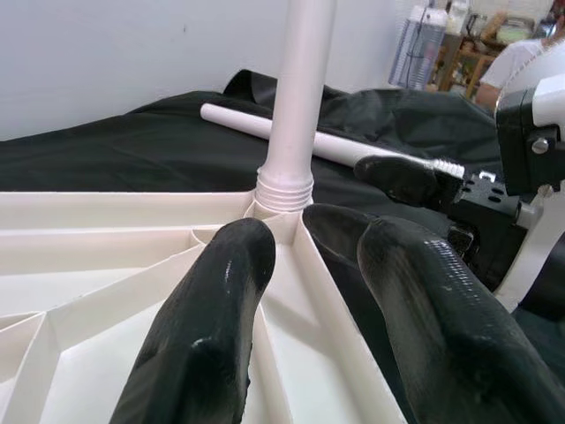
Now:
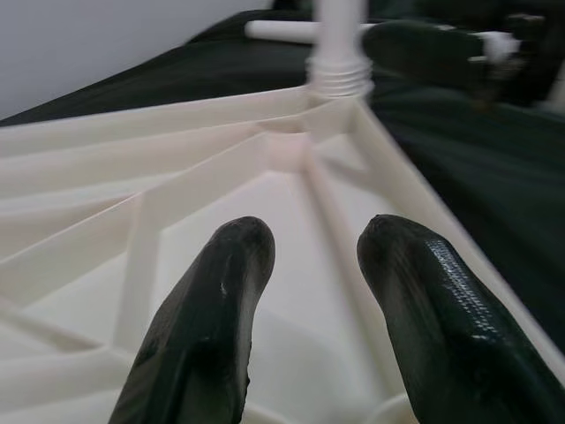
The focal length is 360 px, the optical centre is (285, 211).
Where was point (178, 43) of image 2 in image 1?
[125, 111]
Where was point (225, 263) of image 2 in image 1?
on the gripper
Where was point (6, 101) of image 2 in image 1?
out of view
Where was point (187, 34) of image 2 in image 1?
[136, 104]
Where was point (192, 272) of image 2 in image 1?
on the gripper
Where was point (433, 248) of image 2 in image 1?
on the gripper
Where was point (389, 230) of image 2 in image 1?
on the gripper
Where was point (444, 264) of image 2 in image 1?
on the gripper
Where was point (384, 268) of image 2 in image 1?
on the gripper
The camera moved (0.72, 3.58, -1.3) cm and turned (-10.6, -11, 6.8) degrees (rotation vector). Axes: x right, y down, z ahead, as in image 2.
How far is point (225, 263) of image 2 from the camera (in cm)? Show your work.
Same point in image 1: it moves with the camera, so can't triangulate
Depth by eye ≈ 7.0 cm
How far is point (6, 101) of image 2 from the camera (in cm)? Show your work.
Same point in image 1: out of view, so can't triangulate
Depth by eye ≈ 42.2 cm
